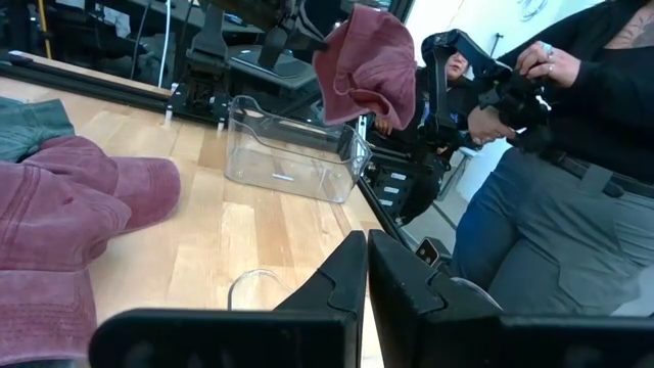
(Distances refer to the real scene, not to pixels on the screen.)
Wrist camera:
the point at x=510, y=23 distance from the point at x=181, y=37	125.6 inches
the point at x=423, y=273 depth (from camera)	2.9 inches
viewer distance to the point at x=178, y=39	44.0 inches
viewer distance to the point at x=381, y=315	3.2 inches
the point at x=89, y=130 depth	22.0 inches
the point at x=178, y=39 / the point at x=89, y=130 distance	27.5 inches
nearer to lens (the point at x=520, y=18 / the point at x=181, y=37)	the point at x=181, y=37
